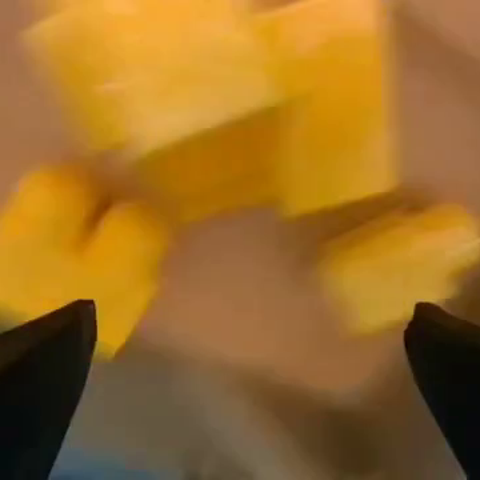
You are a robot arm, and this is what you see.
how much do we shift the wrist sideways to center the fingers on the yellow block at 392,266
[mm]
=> right: 70
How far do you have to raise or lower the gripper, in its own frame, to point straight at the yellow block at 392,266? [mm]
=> down: 22
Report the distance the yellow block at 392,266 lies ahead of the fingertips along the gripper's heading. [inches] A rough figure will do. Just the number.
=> 3
